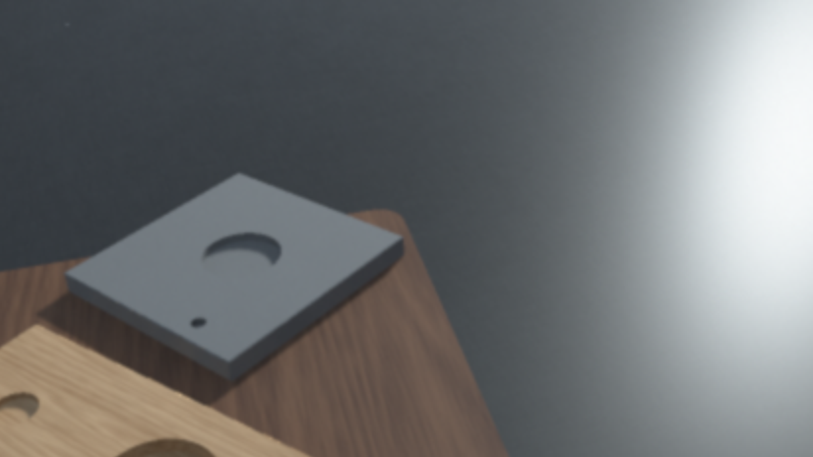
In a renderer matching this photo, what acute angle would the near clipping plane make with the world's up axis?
32 deg.
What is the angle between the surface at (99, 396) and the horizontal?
0 deg.
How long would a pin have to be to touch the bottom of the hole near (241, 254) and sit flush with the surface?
0.5 centimeters.
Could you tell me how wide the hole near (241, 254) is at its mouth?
3.8 centimeters.
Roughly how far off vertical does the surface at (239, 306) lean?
90 deg.
